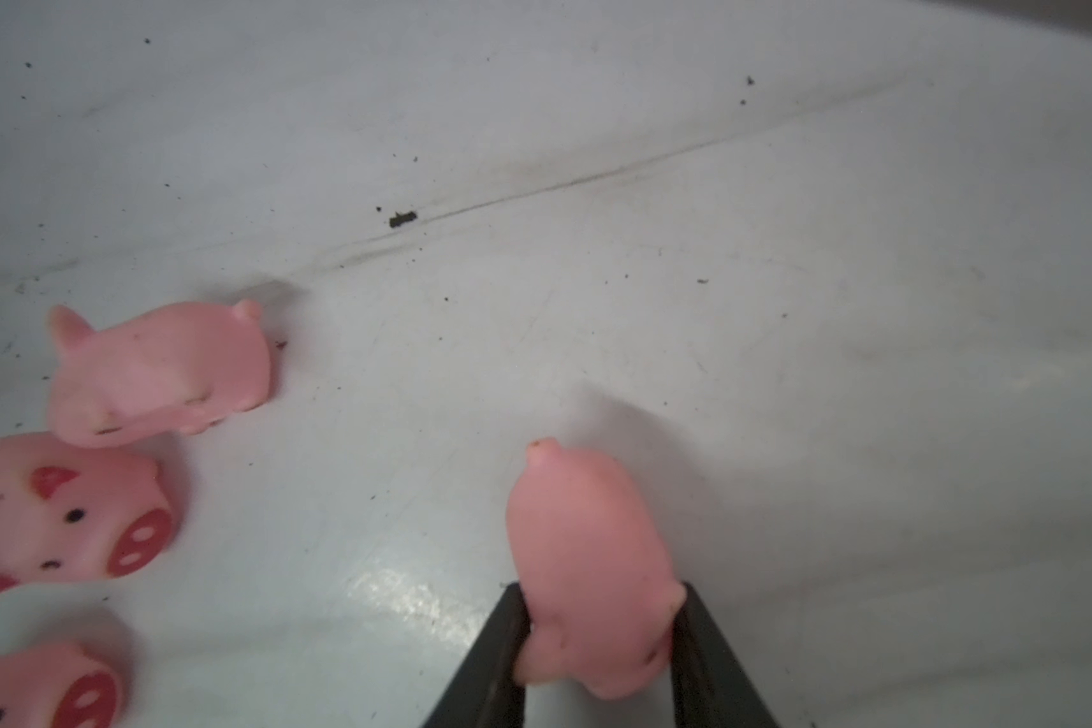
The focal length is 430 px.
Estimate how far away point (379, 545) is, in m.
0.112
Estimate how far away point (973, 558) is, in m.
0.092
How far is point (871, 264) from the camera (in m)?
0.104
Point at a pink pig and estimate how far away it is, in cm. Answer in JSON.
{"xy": [163, 373], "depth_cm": 9.8}
